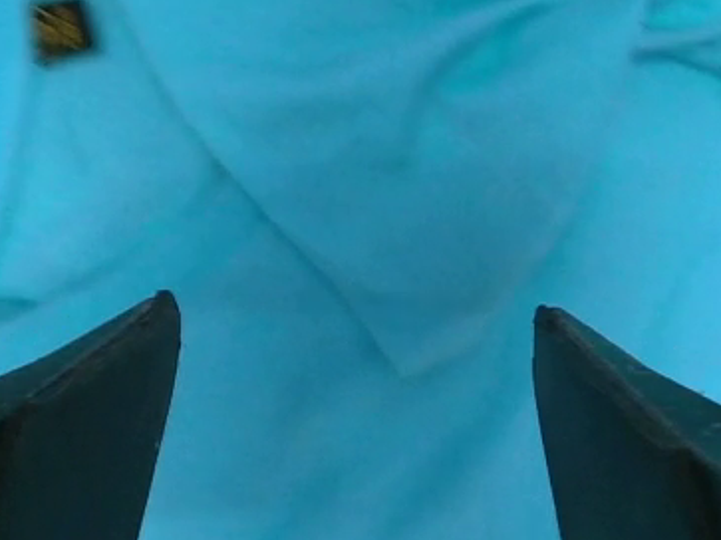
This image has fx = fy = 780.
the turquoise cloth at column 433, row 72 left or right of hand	Right.
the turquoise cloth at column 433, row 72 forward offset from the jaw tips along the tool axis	4.2 inches.
